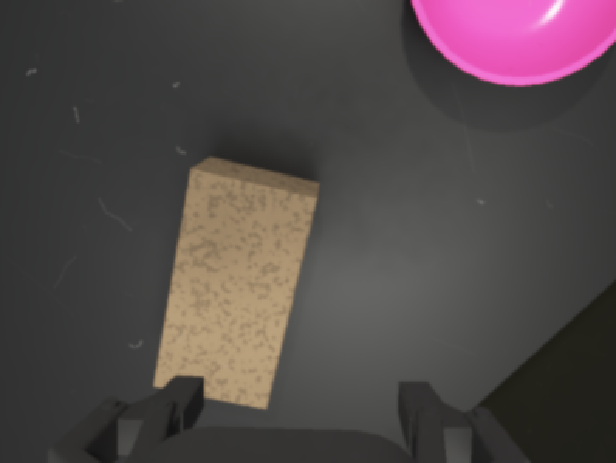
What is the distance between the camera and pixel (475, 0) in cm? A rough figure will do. 19cm
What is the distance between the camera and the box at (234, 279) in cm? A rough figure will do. 21cm
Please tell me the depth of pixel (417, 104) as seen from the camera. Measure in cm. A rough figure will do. 21cm
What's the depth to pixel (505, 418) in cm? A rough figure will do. 71cm
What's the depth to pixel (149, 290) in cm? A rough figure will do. 25cm
